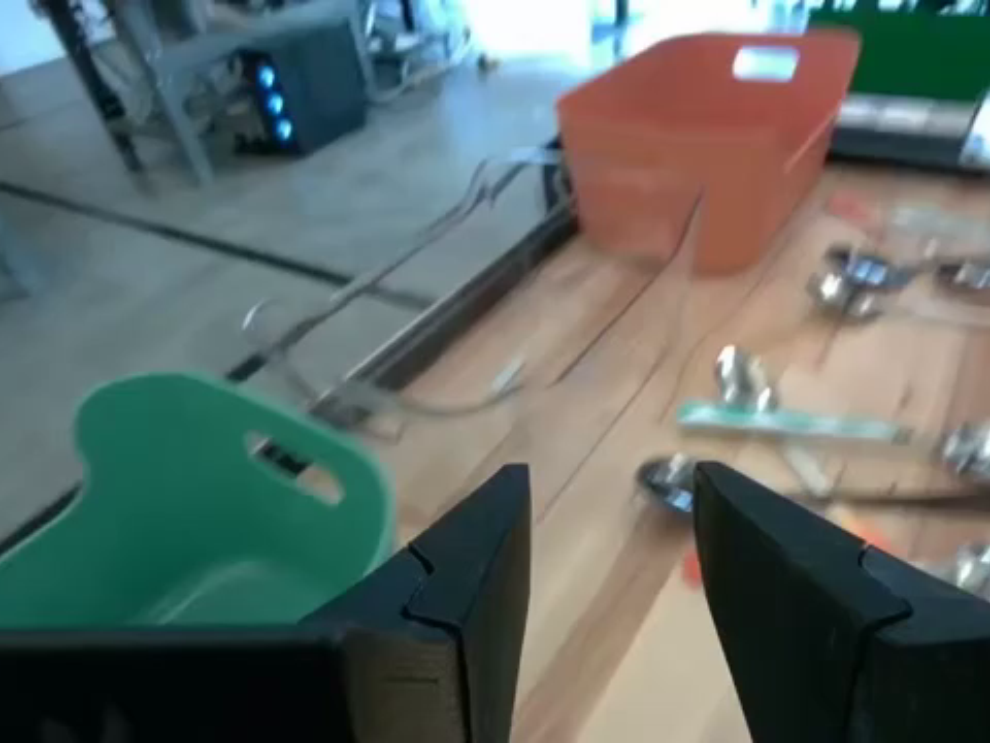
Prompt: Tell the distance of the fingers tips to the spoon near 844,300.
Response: 40.8 cm

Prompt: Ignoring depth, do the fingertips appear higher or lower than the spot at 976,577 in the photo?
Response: Higher

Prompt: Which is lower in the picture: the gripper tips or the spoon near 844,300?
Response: The gripper tips

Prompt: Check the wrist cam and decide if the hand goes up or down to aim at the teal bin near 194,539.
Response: Down

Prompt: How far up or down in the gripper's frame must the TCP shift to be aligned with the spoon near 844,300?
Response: 5.1 cm down

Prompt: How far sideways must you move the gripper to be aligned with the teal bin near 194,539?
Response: 19.2 cm to the left

